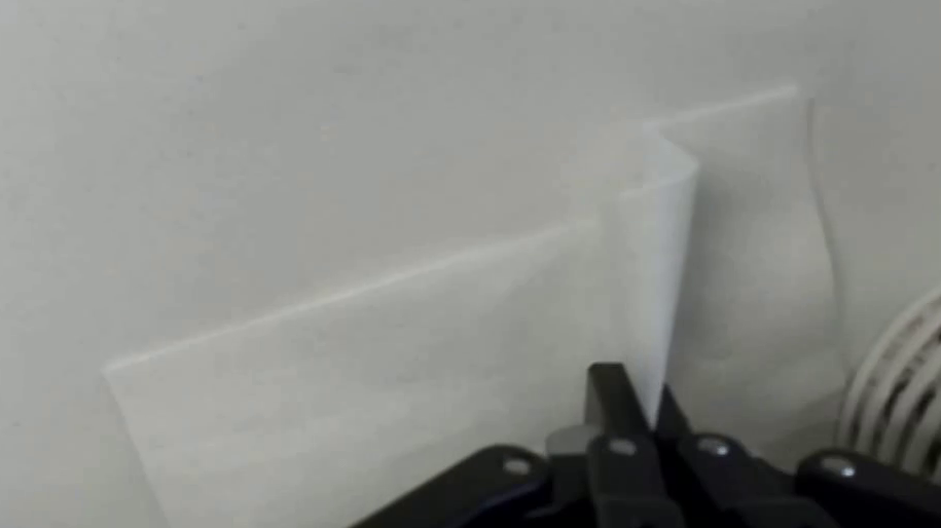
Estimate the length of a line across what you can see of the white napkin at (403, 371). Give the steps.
True span ≈ 17.0 cm
Edges: (136, 448), (826, 251)
Apparent span = √((826 - 136)² + (448 - 251)²) = 718 px
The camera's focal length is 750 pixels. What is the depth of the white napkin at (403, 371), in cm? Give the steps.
Depth = focal length × true span / apparent span = 750 × 17.0 / 718 = 17.8 cm
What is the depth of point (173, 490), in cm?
18.8
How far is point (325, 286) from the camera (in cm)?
17.3
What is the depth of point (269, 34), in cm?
15.7
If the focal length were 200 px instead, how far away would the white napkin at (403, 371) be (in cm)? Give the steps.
Depth = focal length × true span / apparent span = 200 × 17.0 / 718 = 4.7 cm
